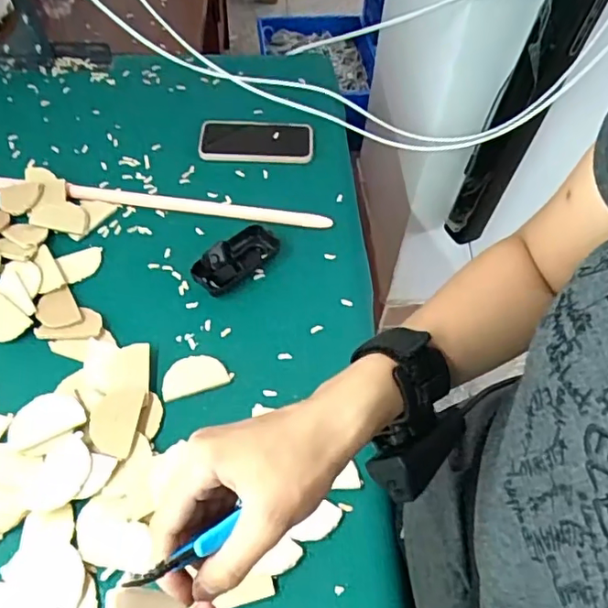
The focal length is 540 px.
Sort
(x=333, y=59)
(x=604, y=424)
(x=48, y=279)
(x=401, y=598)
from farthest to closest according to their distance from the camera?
1. (x=333, y=59)
2. (x=48, y=279)
3. (x=401, y=598)
4. (x=604, y=424)

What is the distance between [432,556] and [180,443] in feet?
0.85

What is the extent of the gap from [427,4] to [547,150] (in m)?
0.28

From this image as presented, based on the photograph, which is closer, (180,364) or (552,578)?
(552,578)

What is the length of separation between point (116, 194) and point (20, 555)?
44.3 cm

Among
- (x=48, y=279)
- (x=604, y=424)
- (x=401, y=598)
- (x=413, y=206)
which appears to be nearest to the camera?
(x=604, y=424)

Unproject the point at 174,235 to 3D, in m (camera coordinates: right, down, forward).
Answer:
(-0.164, -0.087, 0.680)

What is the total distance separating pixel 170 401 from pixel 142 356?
5.8 cm

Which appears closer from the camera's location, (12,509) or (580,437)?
(580,437)

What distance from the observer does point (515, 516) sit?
0.26m

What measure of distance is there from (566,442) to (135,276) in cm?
53.8

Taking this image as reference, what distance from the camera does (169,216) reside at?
27.71 inches

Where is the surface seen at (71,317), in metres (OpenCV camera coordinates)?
(-0.257, 0.015, 0.592)

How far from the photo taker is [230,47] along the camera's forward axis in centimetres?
211.8

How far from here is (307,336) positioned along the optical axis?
1.990 feet

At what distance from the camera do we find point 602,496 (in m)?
0.20

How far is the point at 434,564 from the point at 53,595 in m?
0.31

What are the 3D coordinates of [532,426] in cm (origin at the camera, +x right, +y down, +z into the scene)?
(10.3, 5.5, 24.3)

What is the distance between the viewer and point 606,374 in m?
0.20

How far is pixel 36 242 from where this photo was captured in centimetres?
64.7

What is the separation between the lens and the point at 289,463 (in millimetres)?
262

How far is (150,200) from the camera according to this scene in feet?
2.33

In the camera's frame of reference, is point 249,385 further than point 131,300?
No
